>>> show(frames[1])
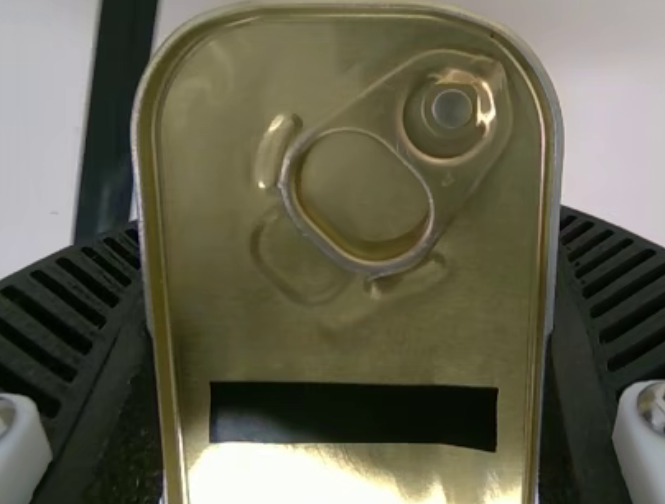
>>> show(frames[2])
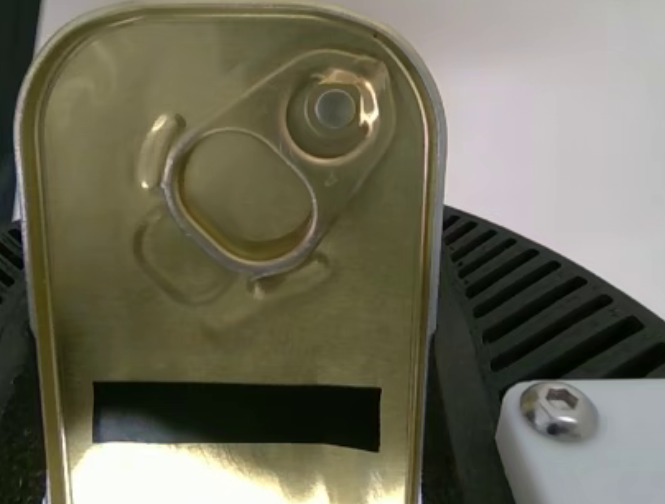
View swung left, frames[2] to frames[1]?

yes

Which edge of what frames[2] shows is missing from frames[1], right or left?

right

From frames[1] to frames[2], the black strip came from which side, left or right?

right

